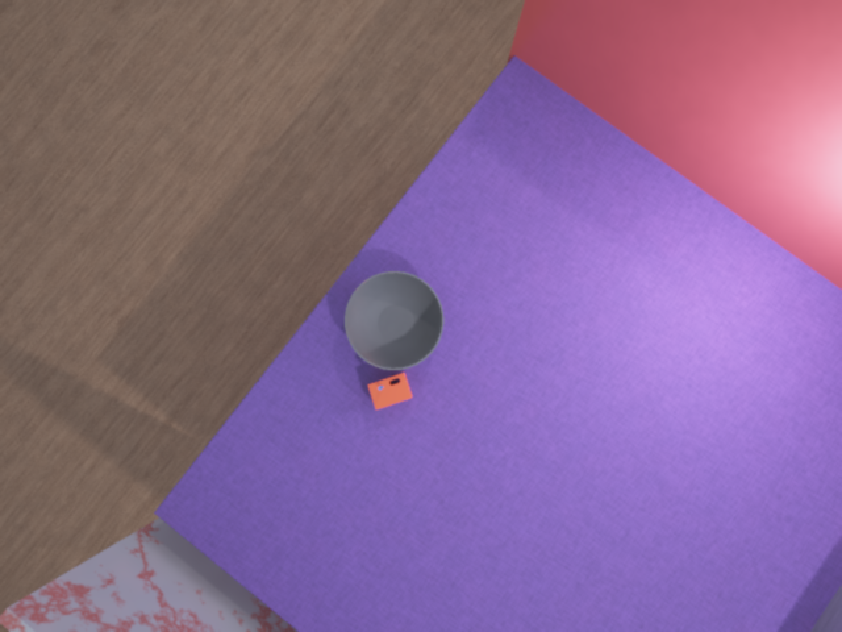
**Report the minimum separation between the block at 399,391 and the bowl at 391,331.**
1.0 centimeters

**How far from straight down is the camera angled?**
5°

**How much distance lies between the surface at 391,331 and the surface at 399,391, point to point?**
12.3 centimeters

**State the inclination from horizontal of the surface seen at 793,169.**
90°

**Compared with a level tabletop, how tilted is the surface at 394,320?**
0°

